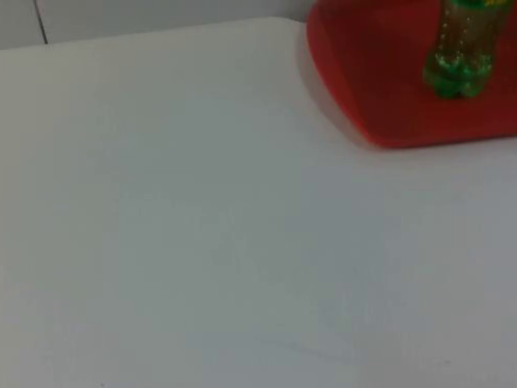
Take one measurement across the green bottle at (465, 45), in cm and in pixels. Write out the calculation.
Real span ~ 5.3 cm
Edges: (437, 38), (493, 53)
Span in the image = sqrt((493 - 437)**2 + (53 - 38)**2) = 58 px
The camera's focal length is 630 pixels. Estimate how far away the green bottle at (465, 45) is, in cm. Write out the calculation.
Depth = focal length * real span / span in the image = 630 * 5.3 / 58 = 57.6 cm
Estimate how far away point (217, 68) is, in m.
0.69
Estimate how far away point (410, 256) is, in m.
0.51
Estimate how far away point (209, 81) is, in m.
0.67
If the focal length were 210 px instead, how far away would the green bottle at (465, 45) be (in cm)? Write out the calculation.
Depth = focal length * real span / span in the image = 210 * 5.3 / 58 = 19.2 cm
